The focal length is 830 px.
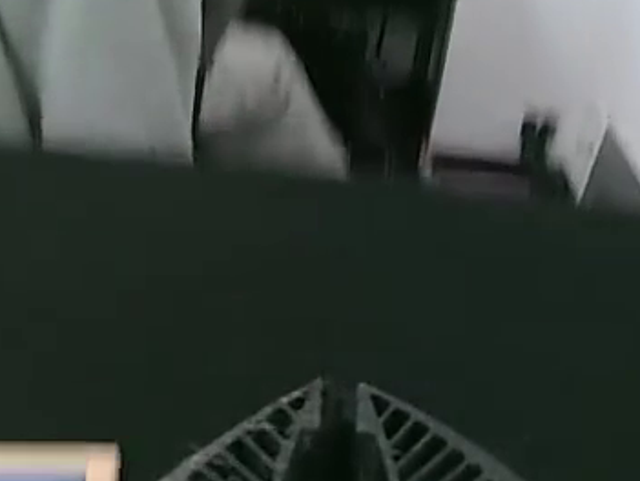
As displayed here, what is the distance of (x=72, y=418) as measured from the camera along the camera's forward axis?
358 mm

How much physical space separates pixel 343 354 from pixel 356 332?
0.017 meters

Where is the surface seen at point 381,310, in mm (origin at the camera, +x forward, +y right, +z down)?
(419, 32, 36)

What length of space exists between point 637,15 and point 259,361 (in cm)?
114.5

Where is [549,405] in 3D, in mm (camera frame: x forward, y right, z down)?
(371, 105, 76)

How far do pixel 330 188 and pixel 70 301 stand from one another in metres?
0.167

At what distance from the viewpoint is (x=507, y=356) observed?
39.6 centimetres

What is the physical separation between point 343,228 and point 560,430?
17.3cm

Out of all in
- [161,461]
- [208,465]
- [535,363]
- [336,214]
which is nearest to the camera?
[208,465]

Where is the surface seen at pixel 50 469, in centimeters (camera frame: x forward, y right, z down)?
(33.6, -10.5, 9.0)

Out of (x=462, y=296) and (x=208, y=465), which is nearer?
(x=208, y=465)

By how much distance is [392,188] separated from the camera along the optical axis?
19.98 inches

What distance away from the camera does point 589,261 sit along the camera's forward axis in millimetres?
457

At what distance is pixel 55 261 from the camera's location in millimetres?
439

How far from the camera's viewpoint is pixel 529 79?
1.464 meters

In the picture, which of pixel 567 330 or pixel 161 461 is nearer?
pixel 161 461

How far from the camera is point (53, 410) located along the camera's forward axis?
1.186 feet

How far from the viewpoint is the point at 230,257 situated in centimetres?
44.8

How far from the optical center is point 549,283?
0.441 m

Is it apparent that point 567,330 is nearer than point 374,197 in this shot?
Yes

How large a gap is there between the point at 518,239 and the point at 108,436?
0.248 m

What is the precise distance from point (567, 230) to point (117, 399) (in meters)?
0.270

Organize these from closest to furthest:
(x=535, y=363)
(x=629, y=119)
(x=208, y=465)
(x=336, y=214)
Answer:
(x=208, y=465)
(x=535, y=363)
(x=336, y=214)
(x=629, y=119)
